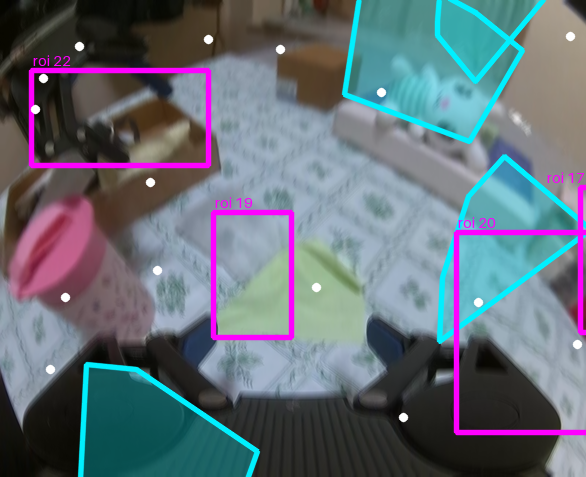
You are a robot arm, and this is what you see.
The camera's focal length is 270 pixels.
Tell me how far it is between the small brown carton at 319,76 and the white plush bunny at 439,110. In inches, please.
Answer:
9.5 inches
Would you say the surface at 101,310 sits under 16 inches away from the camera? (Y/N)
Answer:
Y
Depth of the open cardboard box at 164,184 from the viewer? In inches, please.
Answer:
12.3 inches
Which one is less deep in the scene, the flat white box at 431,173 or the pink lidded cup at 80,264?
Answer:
the pink lidded cup
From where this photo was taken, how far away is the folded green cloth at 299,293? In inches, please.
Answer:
10.5 inches
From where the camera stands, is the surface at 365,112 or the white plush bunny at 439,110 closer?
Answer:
the white plush bunny at 439,110
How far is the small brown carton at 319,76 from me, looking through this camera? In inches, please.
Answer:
17.0 inches
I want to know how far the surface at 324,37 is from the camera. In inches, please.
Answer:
42.6 inches
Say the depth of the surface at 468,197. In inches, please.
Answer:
13.1 inches
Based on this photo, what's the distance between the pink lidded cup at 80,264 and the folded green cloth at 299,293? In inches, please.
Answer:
7.7 inches
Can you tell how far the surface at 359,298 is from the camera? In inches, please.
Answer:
10.9 inches
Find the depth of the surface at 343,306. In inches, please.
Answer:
10.7 inches
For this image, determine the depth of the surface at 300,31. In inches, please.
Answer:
44.1 inches
